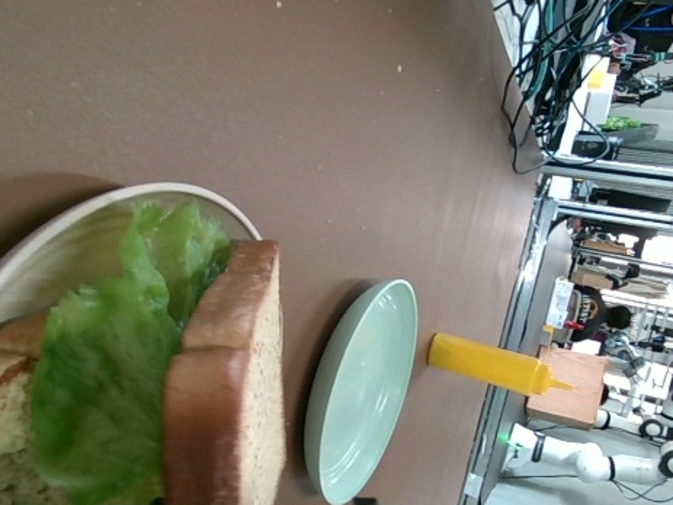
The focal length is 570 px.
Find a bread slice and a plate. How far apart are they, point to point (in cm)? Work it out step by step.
Bread slice: pixel (224, 390), depth ≈ 12.0 cm
Plate: pixel (365, 366), depth ≈ 51.7 cm
Gap in the image plane ≈ 8.2 cm
Depth gap = 51.7 − 12.0 = 39.7 cm
Distance = √(gap in the image plane² + depth gap²) = √(8.2² + 39.7²) = 40.5 cm
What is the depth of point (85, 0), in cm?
19.1
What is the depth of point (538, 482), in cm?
264.8
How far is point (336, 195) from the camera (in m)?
0.397
